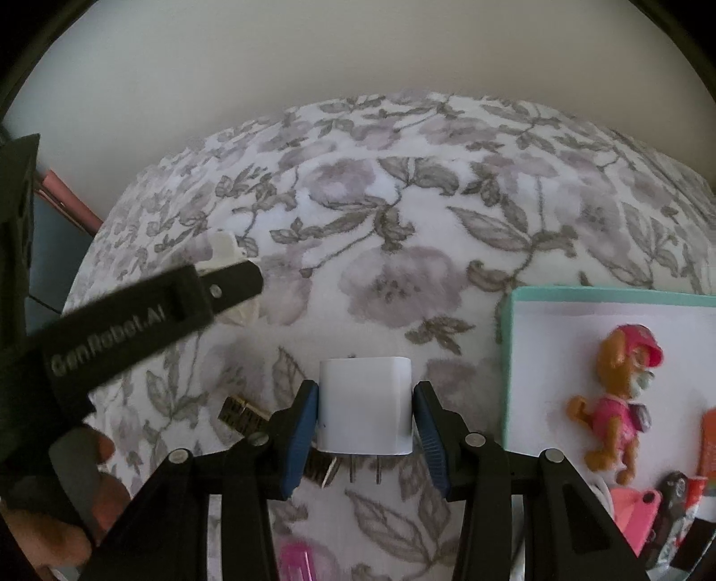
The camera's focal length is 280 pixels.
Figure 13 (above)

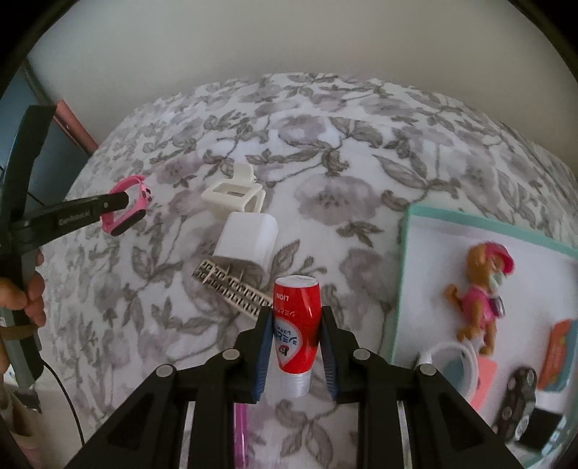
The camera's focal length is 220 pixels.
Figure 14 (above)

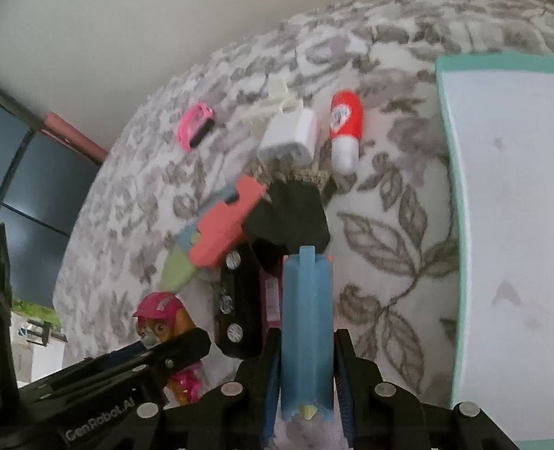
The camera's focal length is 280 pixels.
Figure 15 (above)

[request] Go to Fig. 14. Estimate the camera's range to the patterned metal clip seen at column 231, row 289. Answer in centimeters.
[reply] 16.4
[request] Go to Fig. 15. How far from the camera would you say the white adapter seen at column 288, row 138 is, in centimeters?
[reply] 19.7
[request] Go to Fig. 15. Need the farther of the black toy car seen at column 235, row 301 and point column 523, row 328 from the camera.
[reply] black toy car seen at column 235, row 301
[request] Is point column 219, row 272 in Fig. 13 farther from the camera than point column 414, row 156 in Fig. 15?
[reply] no
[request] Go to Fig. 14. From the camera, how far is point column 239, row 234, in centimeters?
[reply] 16.6
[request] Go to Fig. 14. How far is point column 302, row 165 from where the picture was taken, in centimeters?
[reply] 21.5
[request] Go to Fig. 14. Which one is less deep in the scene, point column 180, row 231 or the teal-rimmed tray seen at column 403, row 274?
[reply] teal-rimmed tray seen at column 403, row 274
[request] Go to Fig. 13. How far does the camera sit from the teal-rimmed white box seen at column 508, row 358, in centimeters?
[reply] 11.2
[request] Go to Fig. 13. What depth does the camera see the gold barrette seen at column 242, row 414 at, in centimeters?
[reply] 14.5
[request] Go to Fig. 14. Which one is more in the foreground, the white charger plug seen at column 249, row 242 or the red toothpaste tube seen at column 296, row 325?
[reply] red toothpaste tube
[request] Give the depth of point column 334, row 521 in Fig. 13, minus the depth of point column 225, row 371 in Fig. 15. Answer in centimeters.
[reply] -5.0
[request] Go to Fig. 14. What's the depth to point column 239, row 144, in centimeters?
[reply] 23.8
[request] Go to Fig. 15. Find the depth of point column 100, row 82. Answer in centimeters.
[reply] 79.3
